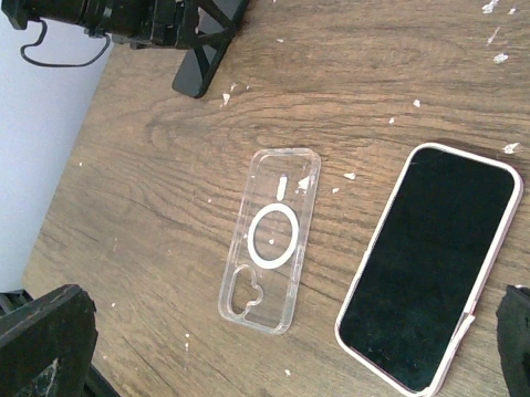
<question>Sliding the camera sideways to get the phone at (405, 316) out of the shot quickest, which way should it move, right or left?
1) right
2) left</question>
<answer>2</answer>
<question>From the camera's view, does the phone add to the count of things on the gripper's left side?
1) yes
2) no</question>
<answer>2</answer>
